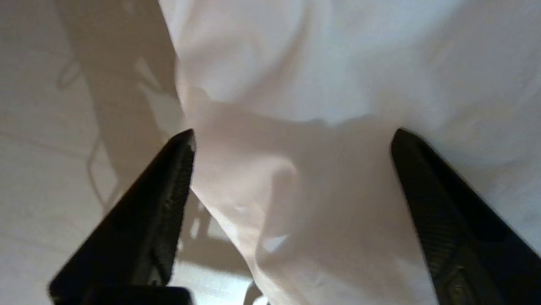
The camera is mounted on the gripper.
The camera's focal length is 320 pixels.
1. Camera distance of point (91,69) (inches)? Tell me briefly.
About 26.9 inches from the camera.
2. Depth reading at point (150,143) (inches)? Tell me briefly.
Close to 27.3 inches.
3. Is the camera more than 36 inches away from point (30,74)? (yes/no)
No
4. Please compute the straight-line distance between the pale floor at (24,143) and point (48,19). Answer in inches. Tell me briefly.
Straight line: 10.5 inches.
